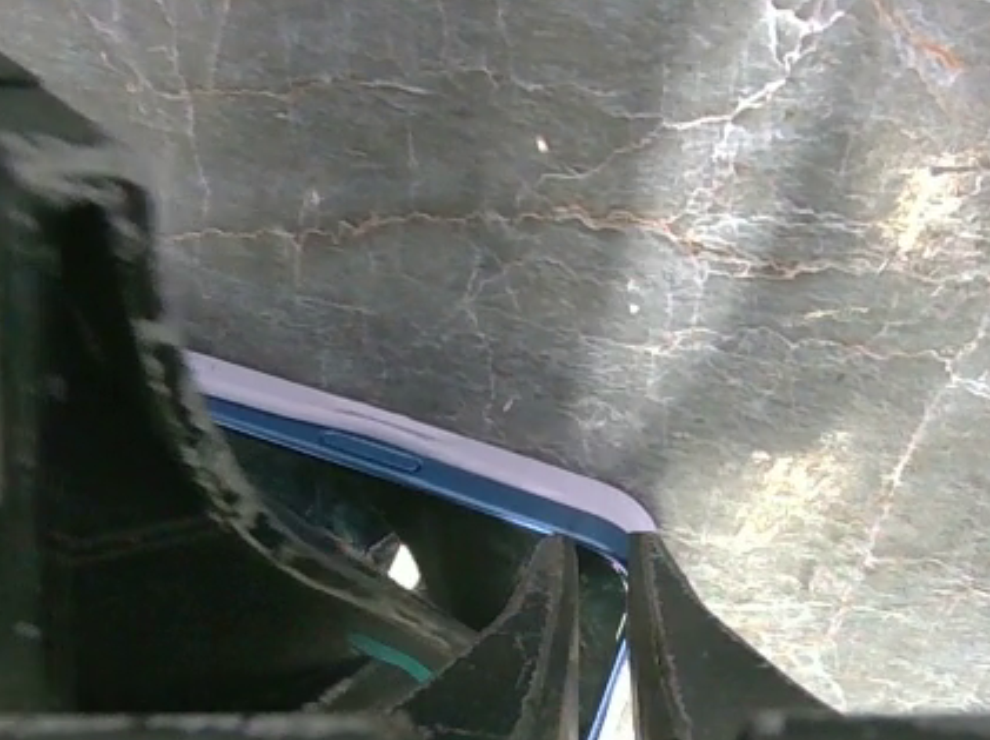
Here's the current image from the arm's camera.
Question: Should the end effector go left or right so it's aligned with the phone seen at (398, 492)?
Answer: Left.

